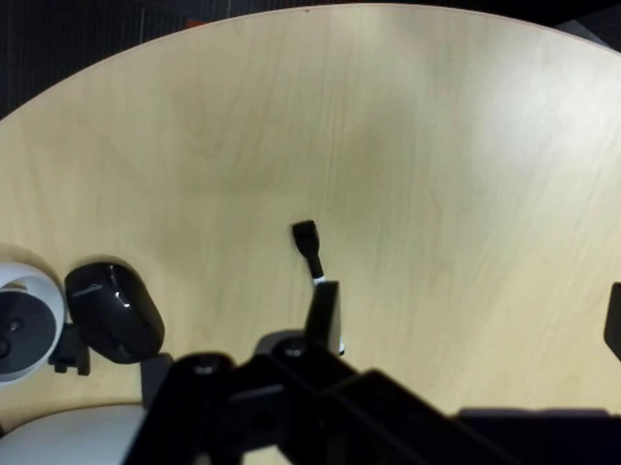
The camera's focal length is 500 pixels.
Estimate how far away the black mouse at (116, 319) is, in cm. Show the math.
Real size ~ 9.3 cm
Edge pixels: (88, 264), (138, 362)
Apparent size = sqrt((138 - 88)**2 + (362 - 264)**2) = 110 px
Depth = focal length * real size / apparent size = 500 * 9.3 / 110 = 42.3 cm
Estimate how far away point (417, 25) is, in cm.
35.9
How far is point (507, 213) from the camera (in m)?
0.404
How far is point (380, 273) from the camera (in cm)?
42.0
